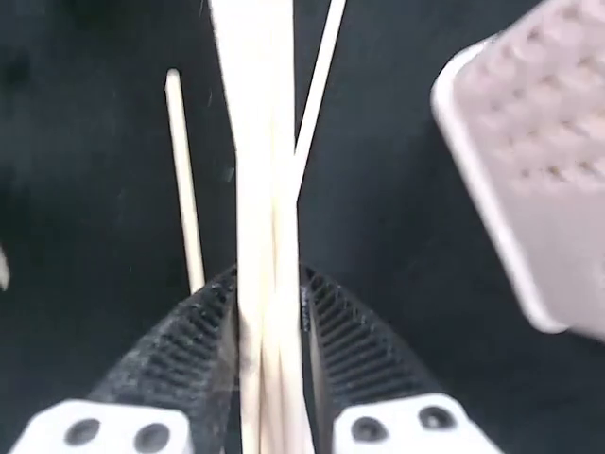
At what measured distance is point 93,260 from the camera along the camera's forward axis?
19.2 cm

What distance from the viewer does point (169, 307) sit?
0.642 ft

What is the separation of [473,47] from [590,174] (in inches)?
3.67

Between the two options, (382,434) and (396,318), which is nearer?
(382,434)

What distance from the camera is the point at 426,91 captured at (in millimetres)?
209

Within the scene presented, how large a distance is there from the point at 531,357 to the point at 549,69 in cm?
14.1

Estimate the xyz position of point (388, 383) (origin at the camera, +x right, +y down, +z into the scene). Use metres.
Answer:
(0.015, 0.032, 0.089)

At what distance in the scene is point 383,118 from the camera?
0.206 m

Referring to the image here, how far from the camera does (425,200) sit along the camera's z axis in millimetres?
209

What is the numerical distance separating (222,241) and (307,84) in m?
0.085

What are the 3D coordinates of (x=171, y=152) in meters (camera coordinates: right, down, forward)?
(-0.065, -0.034, 0.197)

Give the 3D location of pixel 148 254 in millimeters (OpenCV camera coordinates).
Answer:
(-75, 13, 195)

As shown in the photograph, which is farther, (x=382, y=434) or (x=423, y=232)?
(x=423, y=232)

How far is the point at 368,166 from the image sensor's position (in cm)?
20.5

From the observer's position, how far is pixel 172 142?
0.197m

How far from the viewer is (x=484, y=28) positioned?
0.708ft

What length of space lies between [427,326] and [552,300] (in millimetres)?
63

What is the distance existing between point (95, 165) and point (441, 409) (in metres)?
0.177

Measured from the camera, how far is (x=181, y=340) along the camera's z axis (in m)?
0.100

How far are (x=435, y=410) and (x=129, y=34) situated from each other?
0.197 metres

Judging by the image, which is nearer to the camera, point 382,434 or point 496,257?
point 382,434
